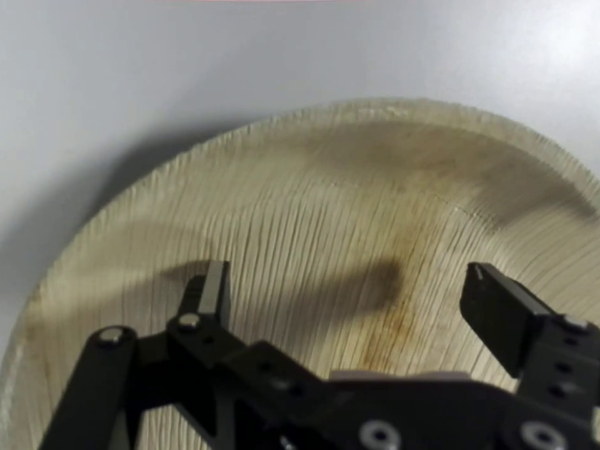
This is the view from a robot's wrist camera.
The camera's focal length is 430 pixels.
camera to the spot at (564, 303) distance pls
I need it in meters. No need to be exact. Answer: 0.19 meters
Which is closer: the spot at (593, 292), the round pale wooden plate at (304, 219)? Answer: the round pale wooden plate at (304, 219)
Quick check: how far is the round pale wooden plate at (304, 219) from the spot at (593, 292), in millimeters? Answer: 128 millimeters
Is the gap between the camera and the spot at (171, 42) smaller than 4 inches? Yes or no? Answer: no
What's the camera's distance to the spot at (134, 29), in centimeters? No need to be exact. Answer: 13 centimeters
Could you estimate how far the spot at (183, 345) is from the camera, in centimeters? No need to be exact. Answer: 10 centimeters
